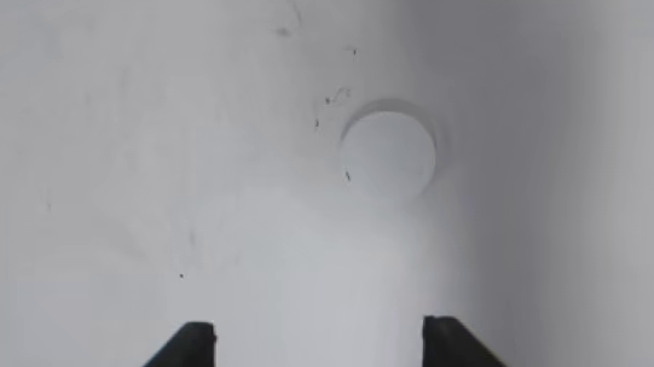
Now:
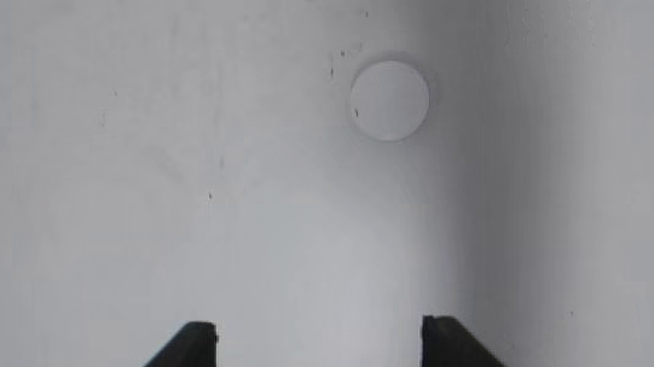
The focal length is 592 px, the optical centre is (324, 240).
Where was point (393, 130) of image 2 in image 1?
[394, 192]
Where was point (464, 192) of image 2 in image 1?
[483, 260]
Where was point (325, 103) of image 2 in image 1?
[311, 161]
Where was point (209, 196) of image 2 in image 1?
[181, 273]
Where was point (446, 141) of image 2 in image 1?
[459, 201]
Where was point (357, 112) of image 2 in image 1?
[349, 172]
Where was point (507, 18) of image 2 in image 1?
[527, 52]
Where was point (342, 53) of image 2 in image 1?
[328, 102]
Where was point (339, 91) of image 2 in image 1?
[326, 146]
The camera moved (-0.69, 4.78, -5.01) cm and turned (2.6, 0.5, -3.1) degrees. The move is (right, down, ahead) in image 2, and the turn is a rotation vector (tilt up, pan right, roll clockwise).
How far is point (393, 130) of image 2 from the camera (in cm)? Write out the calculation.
Match in image 1: (394, 192)
Lens distortion: small
Without the rotation = (394, 192) rotated by (-2.6, -0.5, 3.1) degrees = (390, 223)
Shift in y = 223 - 130 = 93 px
Pixels from centre = 223 - 240 = -17 px
Depth = (focal length * move down - pixels from centre * move ahead) / shift = (592 * 4.78 - (-17) * (-5.01)) / 93 = (2829.76 - 85.17) / 93 = 2744.59 / 93 = 29.5 cm
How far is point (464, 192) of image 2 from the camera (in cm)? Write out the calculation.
Match in image 1: (483, 260)
Lens distortion: small
Without the rotation = (483, 260) rotated by (-2.6, -0.5, 3.1) degrees = (476, 295)
Shift in y = 295 - 192 = 103 px
Pixels from centre = 295 - 240 = 55 px
Depth = (focal length * move down - pixels from centre * move ahead) / shift = (592 * 4.78 - 55 * (-5.01)) / 103 = (2829.76 - (-275.55)) / 103 = 3105.31 / 103 = 30.1 cm
